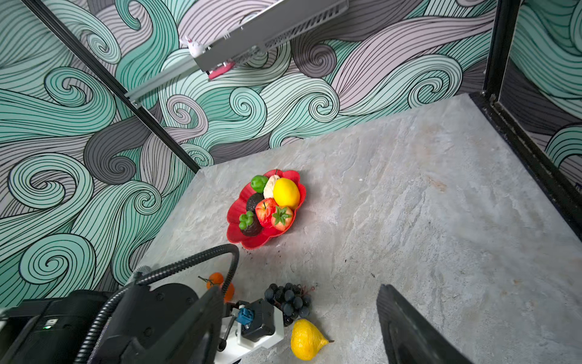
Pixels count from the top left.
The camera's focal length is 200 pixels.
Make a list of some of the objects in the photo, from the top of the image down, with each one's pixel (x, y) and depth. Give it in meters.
- green bell pepper: [258, 183]; 0.609 m
- yellow lemon: [286, 193]; 0.537 m
- dark avocado: [253, 200]; 0.602 m
- red tomato: [282, 219]; 0.487 m
- dark avocado: [255, 228]; 0.553 m
- red plate: [234, 235]; 0.561 m
- yellow lemon: [306, 340]; 0.324 m

